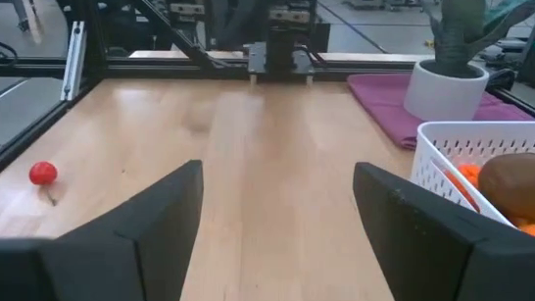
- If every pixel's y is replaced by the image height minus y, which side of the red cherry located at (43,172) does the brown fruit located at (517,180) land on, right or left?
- Right
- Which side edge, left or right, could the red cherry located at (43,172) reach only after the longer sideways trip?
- Right
